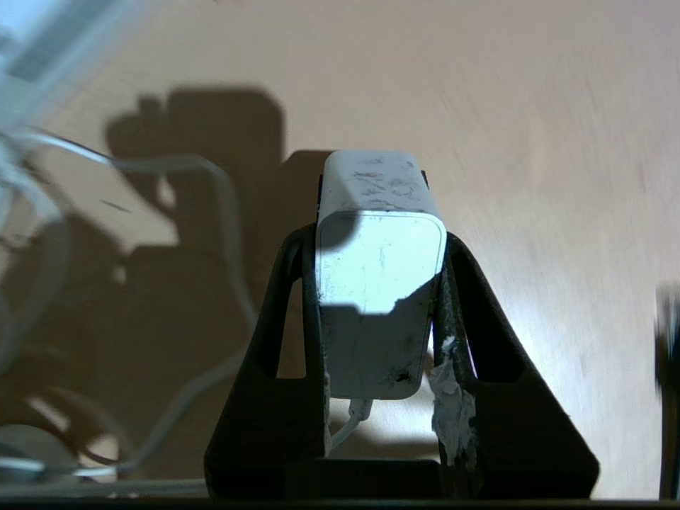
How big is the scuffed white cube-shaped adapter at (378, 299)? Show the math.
Physical size ≈ 6.9 cm
Endpoints: (375, 399), (384, 152)
Size in the image = sqrt((384 - 375)^2 + (399 - 152)^2) = 247 px
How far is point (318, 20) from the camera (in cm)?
21.2
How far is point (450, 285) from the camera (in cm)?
10.5
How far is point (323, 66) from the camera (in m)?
0.21
